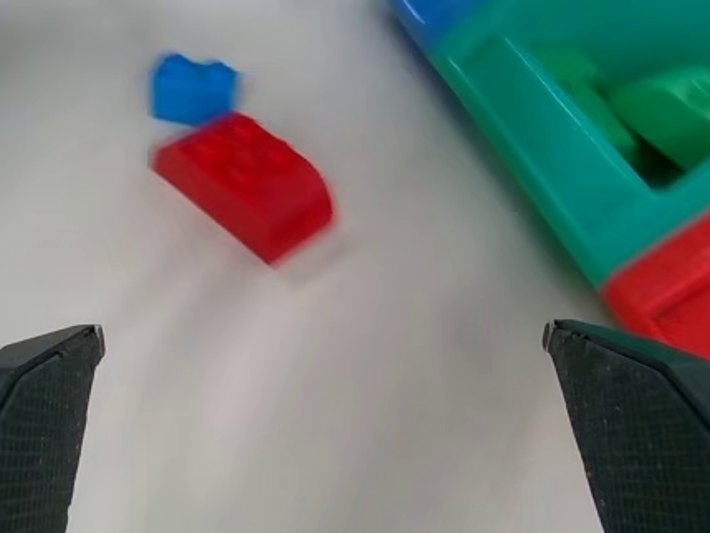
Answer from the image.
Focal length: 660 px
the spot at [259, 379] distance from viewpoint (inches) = 7.7
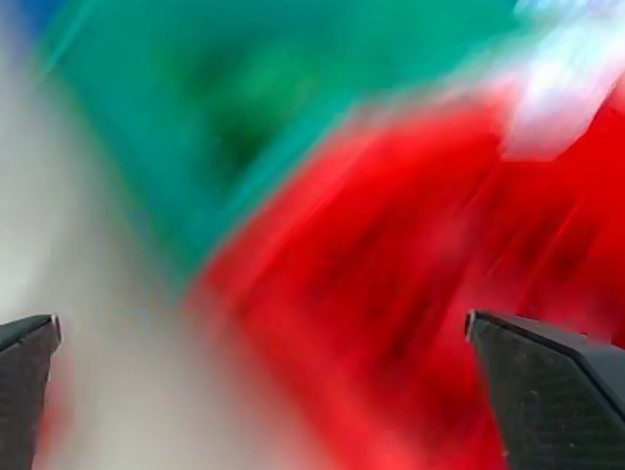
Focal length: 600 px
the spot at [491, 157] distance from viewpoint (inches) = 8.8
